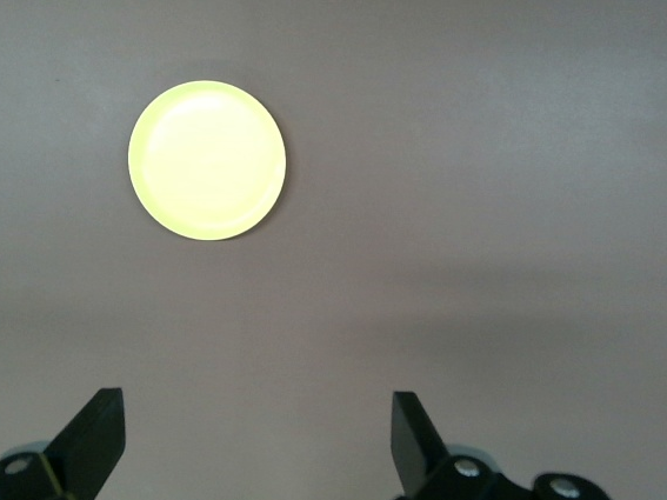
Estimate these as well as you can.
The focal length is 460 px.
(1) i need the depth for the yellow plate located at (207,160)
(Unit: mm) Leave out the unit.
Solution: 545
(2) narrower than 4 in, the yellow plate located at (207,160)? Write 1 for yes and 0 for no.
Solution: 0
